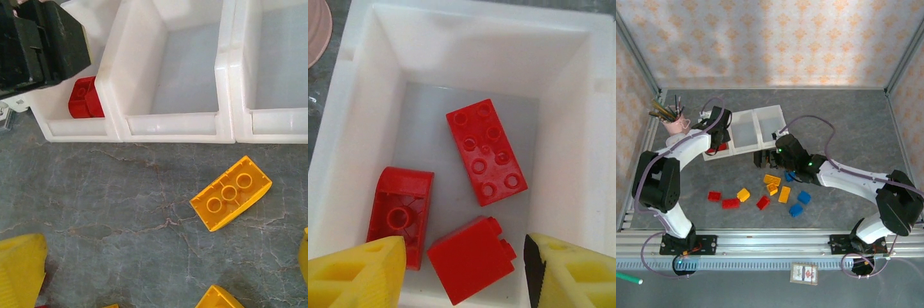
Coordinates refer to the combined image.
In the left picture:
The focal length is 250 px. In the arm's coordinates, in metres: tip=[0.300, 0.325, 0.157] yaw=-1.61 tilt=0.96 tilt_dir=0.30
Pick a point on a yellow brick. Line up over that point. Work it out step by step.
Yellow brick: at (231, 192)
Where the gripper would land: (245, 257)
Offset right in the picture ≈ -0.002 m
Offset up in the picture ≈ 0.050 m
Picture right, in the arm's axes = (cos(yaw), sin(yaw)) = (cos(-1.61), sin(-1.61)) = (-0.039, -0.999)
Picture up, in the arm's axes = (-sin(yaw), cos(yaw)) = (0.999, -0.039)
Move = offset right · picture right + offset up · picture up = -0.002 · (-0.039, -0.999) + 0.050 · (0.999, -0.039) = (0.050, 0.000) m
Goal = tip + move = (0.300, 0.325) + (0.050, 0.000) = (0.350, 0.325) m
Distance to move = √(0.050² + 0.000²) = 0.050 m
Lined up before the move (within 0.02 m)? 0.050 ≥ 0.02, so no
